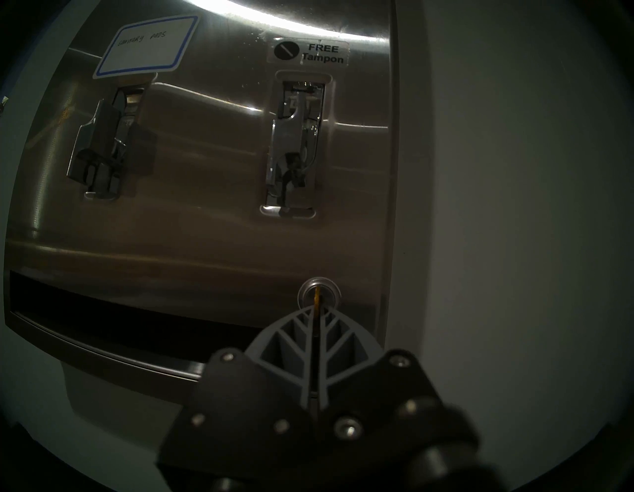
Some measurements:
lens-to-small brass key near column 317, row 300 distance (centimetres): 12.2
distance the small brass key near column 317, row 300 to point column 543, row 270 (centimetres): 21.5
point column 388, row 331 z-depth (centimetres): 18.1
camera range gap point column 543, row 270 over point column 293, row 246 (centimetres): 5.2
